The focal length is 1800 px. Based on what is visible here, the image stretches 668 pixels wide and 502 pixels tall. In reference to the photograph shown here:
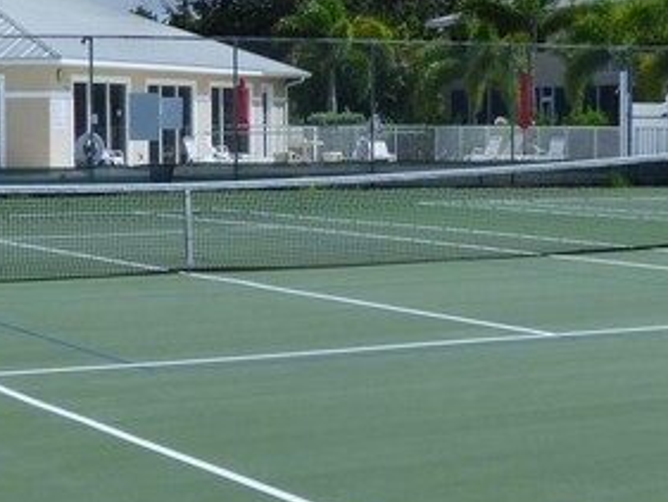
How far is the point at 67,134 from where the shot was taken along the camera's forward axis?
1561 inches

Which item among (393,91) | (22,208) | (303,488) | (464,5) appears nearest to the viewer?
(303,488)

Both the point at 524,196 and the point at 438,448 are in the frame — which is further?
the point at 524,196

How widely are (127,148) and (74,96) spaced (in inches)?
99.3

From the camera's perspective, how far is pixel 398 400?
10524 mm

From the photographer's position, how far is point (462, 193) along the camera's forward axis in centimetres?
3436

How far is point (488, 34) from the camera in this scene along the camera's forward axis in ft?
179

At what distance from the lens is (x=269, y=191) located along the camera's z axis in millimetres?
33496

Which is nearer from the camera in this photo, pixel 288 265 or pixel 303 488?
pixel 303 488

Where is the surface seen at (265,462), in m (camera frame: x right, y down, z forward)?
(-0.33, 1.02, 8.71)

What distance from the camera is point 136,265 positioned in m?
19.5

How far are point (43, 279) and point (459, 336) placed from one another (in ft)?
19.3

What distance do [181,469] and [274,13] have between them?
65332 millimetres

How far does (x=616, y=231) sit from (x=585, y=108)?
68.2 feet

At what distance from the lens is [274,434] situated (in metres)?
9.49

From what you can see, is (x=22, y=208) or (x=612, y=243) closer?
(x=612, y=243)

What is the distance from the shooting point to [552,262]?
19.5 m

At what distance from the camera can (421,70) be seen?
38590mm

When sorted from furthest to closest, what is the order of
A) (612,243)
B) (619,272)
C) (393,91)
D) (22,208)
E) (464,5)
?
(464,5) > (393,91) > (22,208) > (612,243) > (619,272)

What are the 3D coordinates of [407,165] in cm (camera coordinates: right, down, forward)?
(150, -174, 3682)

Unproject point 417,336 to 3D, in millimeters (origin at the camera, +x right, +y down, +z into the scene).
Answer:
(616, 634, 13365)

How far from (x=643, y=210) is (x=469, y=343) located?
1672 centimetres

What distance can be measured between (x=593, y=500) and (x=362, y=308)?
748 cm
